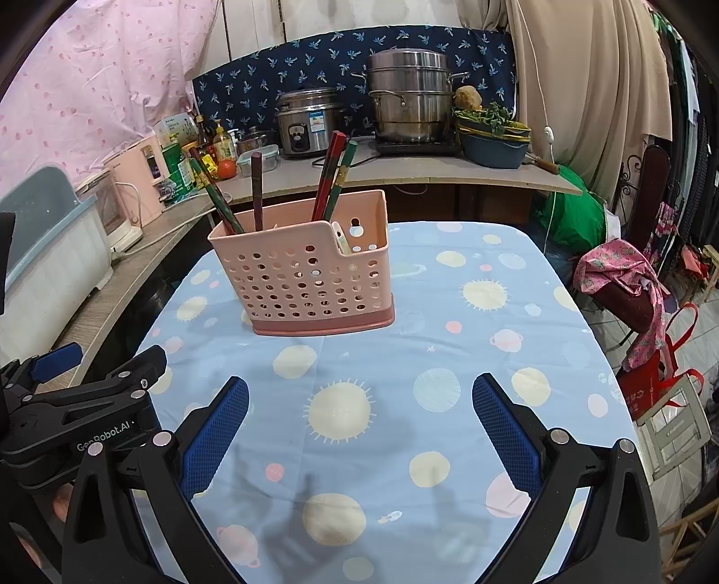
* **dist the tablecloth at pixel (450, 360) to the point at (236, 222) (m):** 0.286
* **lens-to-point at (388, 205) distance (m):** 0.782
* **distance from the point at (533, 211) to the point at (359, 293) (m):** 0.871
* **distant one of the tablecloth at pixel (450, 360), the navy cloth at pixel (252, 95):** navy cloth
